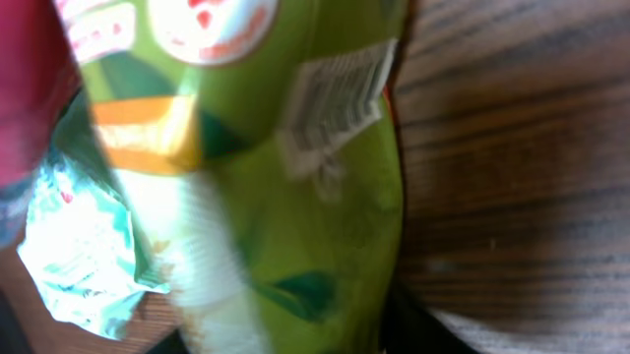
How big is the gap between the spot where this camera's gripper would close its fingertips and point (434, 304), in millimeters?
37

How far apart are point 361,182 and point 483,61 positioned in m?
0.040

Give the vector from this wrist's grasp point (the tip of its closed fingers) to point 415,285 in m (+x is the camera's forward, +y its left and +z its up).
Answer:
(0.002, -0.032, 0.001)

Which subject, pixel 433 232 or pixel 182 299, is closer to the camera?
pixel 182 299

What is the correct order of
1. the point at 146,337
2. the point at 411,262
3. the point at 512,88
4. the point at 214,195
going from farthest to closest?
the point at 146,337 → the point at 411,262 → the point at 512,88 → the point at 214,195

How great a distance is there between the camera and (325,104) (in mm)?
68

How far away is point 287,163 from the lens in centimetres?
6.2

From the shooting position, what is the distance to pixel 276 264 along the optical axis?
0.060m

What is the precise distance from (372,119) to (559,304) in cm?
6.7

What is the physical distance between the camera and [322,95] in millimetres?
66

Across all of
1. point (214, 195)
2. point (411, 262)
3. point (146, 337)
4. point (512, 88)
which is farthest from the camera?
point (146, 337)

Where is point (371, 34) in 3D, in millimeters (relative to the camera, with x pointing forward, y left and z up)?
(71, -13, 32)

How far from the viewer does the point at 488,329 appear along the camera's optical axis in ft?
0.296

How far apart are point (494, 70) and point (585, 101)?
1.9 cm

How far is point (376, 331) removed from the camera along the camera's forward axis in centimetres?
7.7

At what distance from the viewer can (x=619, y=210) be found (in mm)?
69

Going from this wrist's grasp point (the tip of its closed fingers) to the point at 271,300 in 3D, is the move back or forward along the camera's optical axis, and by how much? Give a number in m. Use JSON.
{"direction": "back", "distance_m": 0.035}

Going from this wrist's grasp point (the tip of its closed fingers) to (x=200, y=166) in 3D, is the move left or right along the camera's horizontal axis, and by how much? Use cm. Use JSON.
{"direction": "left", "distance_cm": 1.8}

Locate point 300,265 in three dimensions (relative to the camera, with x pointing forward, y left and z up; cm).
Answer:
(6.4, 0.2, -1.8)

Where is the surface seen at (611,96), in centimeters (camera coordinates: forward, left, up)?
(6.5, -6.1, 1.6)

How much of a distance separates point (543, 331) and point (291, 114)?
87mm

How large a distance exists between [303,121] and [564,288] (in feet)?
0.251

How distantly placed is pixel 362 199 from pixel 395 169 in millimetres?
14

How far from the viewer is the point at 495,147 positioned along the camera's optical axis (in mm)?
77

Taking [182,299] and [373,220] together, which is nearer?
[182,299]

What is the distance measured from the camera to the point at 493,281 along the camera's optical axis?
0.281 feet

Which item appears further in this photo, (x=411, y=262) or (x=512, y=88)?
(x=411, y=262)
